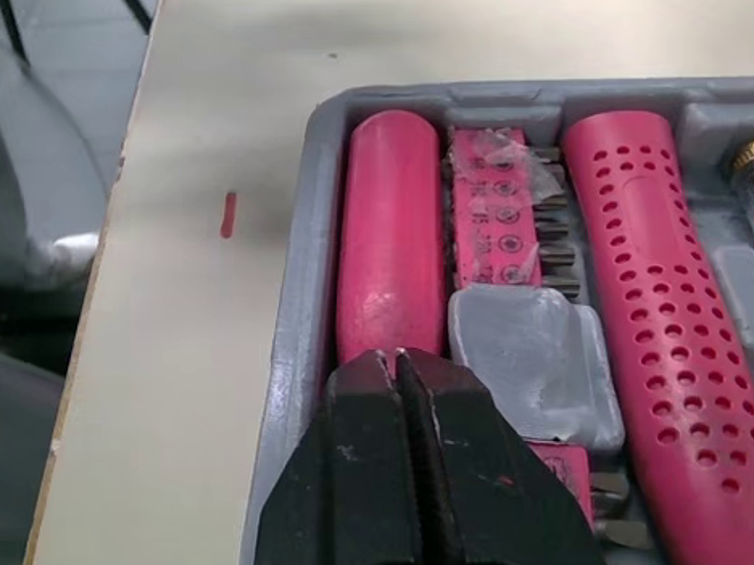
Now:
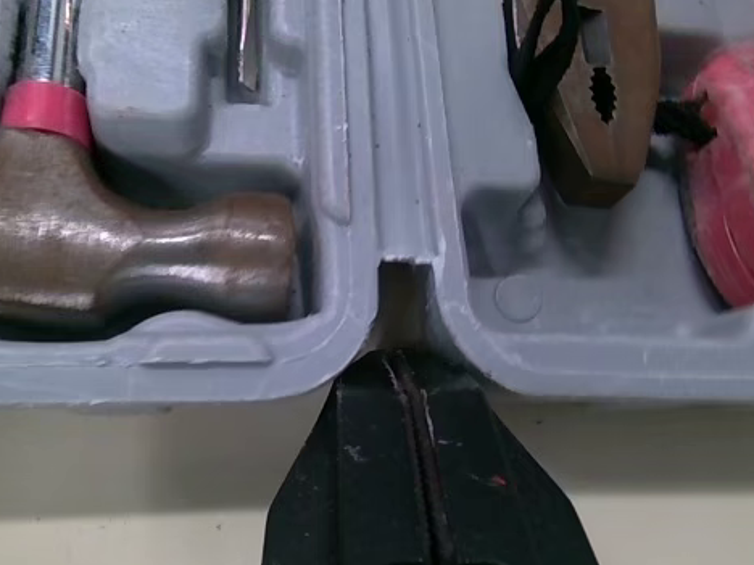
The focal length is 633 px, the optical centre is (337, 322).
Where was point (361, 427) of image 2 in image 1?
on the gripper
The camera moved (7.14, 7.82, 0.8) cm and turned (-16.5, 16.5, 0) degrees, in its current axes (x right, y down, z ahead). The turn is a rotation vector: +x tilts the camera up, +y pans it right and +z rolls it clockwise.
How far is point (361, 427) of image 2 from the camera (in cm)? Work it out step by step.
Match in image 1: it moves with the camera, so can't triangulate
Depth by eye ≈ 7.3 cm
